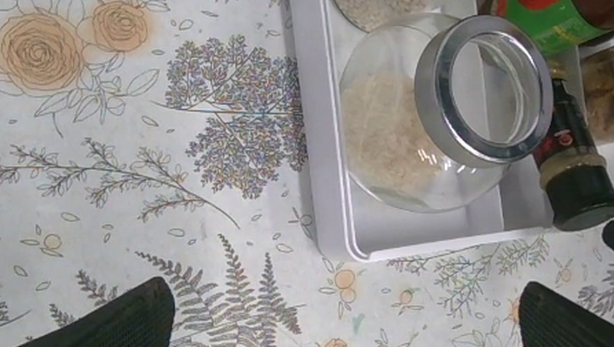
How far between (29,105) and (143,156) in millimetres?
57

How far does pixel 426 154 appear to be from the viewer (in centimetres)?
27.5

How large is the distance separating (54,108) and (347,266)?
17.6 cm

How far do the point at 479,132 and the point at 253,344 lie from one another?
0.542 ft

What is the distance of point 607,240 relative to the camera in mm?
293

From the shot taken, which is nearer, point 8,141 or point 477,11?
point 8,141

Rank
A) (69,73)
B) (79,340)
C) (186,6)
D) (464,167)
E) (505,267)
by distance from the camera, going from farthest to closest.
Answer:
(505,267)
(186,6)
(69,73)
(464,167)
(79,340)

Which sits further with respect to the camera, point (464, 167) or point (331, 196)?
point (331, 196)

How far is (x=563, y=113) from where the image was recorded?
13.94 inches

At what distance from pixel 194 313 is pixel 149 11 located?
16.0 centimetres

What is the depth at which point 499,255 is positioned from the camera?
386mm

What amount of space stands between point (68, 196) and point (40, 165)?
1.9 cm

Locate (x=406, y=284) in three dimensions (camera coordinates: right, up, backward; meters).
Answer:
(0.062, -0.069, -0.359)

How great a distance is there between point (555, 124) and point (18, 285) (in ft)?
1.004

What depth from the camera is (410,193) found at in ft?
0.973

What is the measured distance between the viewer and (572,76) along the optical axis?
1.270 feet

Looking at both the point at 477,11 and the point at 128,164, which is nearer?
the point at 128,164

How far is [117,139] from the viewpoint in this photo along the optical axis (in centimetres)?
31.1

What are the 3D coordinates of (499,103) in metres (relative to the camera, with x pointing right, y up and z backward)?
(0.090, 0.032, -0.271)

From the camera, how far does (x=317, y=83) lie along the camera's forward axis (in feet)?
1.066

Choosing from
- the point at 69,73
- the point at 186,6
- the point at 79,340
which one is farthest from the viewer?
the point at 186,6

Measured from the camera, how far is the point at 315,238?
0.342 m

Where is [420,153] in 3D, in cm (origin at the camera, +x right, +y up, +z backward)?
(5.4, 0.9, -27.6)
